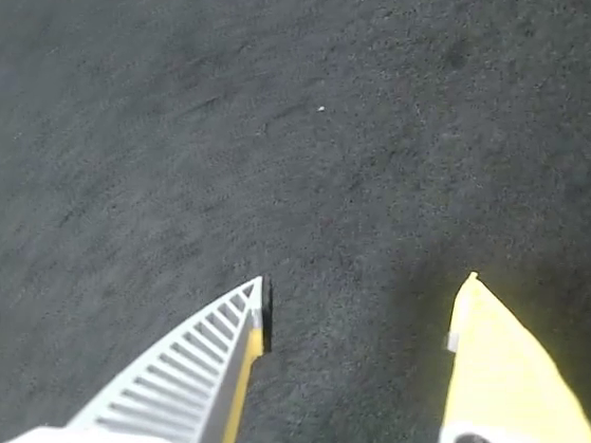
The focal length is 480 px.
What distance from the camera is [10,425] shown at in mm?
215

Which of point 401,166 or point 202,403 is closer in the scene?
point 202,403

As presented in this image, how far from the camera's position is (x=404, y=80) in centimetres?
19.2

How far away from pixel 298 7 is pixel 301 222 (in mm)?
88

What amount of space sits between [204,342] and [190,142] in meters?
0.120

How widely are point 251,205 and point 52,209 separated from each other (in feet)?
0.292

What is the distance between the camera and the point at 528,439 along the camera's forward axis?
0.247ft

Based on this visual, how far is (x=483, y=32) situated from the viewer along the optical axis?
0.188 meters

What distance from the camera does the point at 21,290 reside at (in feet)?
0.701

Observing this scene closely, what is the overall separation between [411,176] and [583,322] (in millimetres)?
85

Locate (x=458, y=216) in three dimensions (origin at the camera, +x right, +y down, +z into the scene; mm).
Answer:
(64, -2, 190)

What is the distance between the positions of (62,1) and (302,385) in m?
0.195

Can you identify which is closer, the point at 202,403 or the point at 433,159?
the point at 202,403

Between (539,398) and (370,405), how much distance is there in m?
0.119

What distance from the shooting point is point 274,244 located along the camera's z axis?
200 mm

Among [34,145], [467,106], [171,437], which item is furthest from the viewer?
[34,145]

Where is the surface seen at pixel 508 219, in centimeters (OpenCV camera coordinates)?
(8.2, -0.1, 18.8)

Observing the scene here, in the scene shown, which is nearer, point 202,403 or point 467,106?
point 202,403

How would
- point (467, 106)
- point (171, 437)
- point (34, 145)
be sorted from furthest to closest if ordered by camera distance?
point (34, 145), point (467, 106), point (171, 437)

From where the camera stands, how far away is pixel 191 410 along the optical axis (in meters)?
0.084

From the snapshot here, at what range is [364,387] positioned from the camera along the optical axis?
7.69 inches

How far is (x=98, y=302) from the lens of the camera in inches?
8.24

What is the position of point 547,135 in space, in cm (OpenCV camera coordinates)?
(9.7, -3.3, 18.6)
